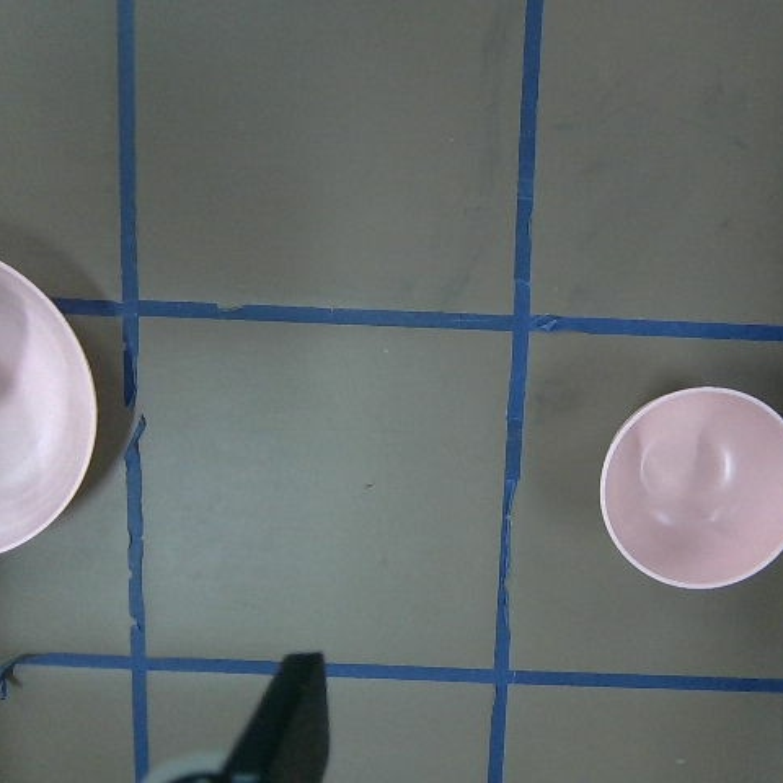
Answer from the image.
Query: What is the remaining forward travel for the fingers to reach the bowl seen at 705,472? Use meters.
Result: around 0.335 m
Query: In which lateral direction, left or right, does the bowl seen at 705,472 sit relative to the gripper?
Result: right
